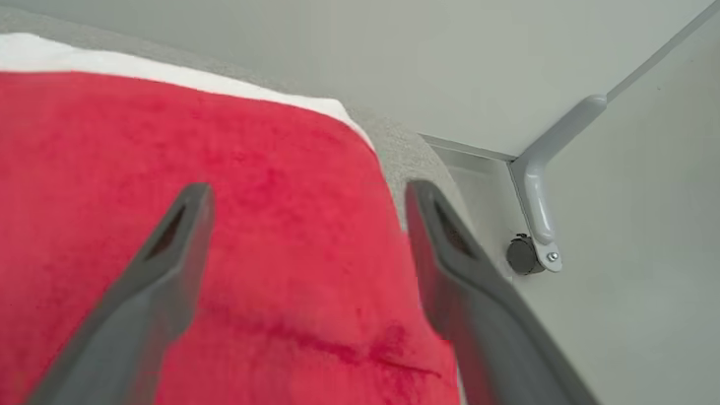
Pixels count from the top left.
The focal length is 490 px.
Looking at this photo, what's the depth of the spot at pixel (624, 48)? 68.8 cm
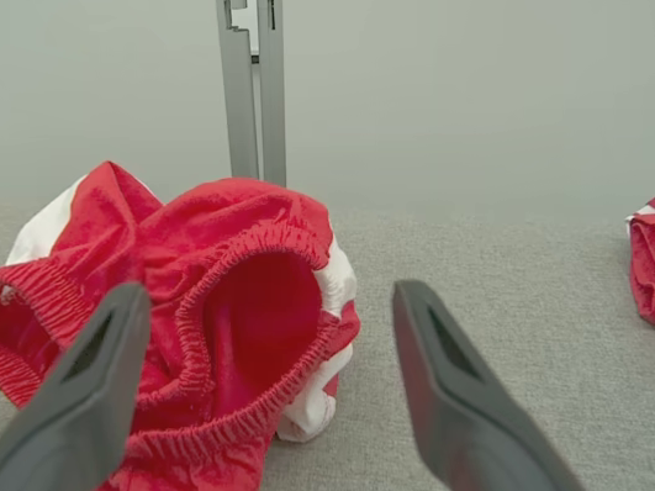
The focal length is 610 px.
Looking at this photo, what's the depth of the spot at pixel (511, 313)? 36.2 cm
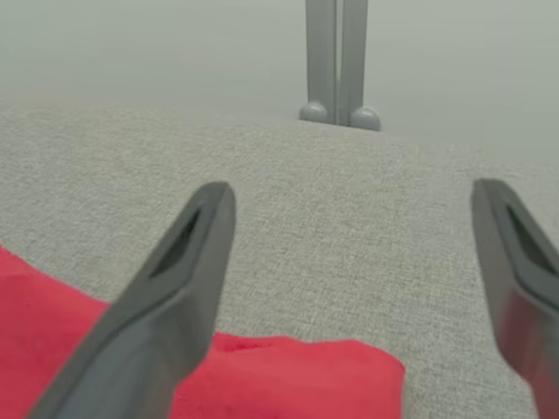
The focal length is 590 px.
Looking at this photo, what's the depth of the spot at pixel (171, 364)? 8.4 cm
